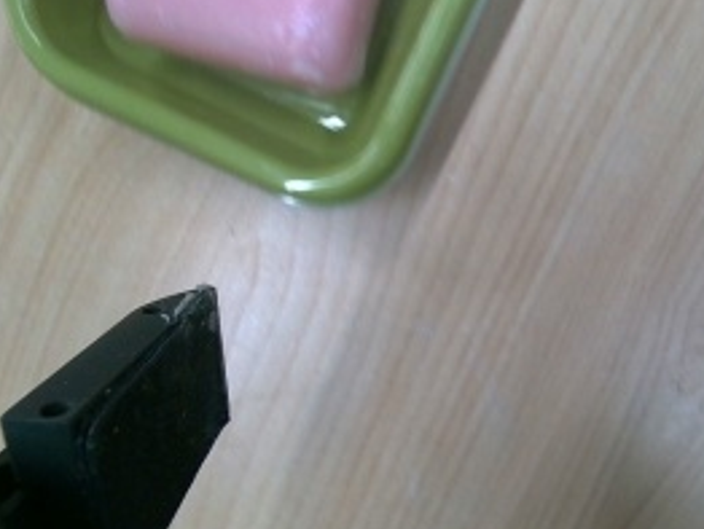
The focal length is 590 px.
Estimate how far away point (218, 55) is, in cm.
11.9
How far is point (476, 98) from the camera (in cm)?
15.4
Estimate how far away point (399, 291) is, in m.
0.168
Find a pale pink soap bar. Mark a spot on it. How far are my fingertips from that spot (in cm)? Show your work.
Where the fingertips would meet: pixel (471, 345), depth ≈ 11.4 cm
Pale pink soap bar: pixel (286, 30), depth ≈ 11.4 cm
Ahead = object depth - fingertip depth = 11.4 - 11.4 = 0.0 cm
Right of the fingertips ≈ -3.6 cm
Down from the fingertips ≈ -6.1 cm
Straight-line distance = sqrt(ahead^2 + right^2 + down^2) = sqrt(0.0^2 + (-3.6)^2 + (-6.1)^2) = 7.1 cm
